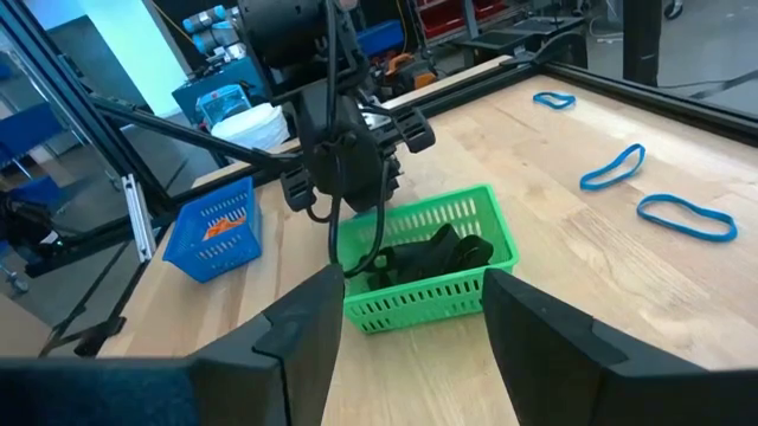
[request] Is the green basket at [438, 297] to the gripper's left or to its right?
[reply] Right.
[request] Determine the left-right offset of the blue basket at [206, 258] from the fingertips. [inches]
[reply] 8.9 inches to the left, approximately.
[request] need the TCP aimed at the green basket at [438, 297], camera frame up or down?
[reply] Shift down, then it points at the green basket at [438, 297].
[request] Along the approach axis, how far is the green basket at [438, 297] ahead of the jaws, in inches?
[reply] About 6.2 inches, forward only.
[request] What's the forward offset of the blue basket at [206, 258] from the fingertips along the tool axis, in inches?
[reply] I'd say 12.9 inches.
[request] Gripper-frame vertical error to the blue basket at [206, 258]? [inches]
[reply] The up/down move of the end effector in its own frame that lines it up with the blue basket at [206, 258] is 6.3 inches down.
